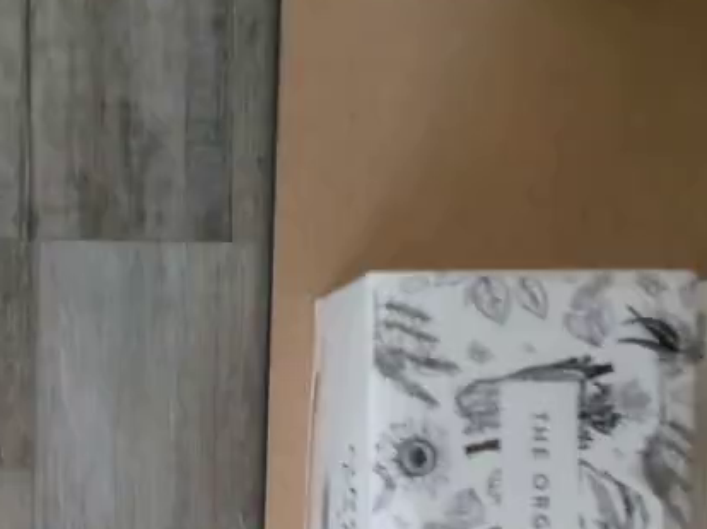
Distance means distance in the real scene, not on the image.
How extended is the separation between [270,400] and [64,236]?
0.130 meters

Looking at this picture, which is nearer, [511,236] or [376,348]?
[376,348]

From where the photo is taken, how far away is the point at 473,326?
0.195 meters

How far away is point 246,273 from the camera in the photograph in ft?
1.469

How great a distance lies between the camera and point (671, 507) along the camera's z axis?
0.640 feet

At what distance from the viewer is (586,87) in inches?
15.34

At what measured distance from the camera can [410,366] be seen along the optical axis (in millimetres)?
195

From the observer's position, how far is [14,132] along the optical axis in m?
0.439

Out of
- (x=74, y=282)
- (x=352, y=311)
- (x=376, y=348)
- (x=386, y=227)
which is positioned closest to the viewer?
(x=376, y=348)

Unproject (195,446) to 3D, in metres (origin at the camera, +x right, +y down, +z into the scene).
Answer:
(-0.068, 0.079, 0.440)

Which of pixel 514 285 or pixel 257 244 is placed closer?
pixel 514 285

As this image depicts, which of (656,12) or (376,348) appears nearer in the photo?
(376,348)

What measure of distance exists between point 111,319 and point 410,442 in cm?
27.2

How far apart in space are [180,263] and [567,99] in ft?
0.576

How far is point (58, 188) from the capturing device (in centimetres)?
44.0

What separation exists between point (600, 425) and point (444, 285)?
0.039m

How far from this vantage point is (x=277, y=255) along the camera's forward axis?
376 millimetres

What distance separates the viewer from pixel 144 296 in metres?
0.442

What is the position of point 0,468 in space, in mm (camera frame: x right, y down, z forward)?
(-149, 86, 430)

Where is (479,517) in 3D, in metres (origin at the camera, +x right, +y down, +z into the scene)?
(0.023, 0.047, 0.191)

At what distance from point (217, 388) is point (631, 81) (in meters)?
0.209

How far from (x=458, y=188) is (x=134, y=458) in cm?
18.1

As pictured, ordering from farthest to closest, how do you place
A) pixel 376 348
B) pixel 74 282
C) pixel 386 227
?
pixel 74 282
pixel 386 227
pixel 376 348
